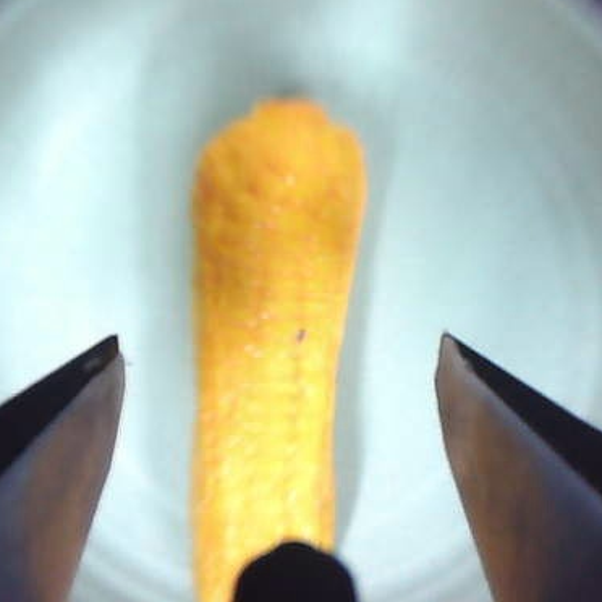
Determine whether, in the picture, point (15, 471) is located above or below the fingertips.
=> below
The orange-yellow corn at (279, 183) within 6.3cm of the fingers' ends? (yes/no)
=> yes
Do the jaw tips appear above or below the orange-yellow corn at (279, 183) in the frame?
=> below
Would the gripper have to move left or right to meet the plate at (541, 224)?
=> right
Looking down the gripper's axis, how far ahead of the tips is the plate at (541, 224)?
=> 6.0cm
